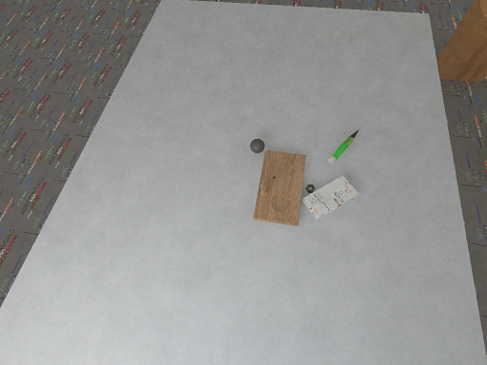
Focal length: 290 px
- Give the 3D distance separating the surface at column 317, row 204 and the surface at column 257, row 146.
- 8.5 inches
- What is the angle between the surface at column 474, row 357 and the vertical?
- 90°
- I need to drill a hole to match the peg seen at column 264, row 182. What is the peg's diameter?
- 0.8 inches
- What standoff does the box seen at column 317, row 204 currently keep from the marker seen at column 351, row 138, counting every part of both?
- 1.8 inches
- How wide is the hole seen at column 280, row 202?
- 1.8 inches
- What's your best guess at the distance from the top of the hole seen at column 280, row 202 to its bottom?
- 0.2 inches
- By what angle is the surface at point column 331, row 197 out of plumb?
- 90°
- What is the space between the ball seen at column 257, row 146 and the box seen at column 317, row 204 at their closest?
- 6.8 inches
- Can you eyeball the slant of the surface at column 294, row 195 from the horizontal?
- 1°
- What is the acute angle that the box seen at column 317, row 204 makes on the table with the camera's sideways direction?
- 30°
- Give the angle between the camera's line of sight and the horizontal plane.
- 62°
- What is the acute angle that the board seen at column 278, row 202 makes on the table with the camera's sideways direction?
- 79°
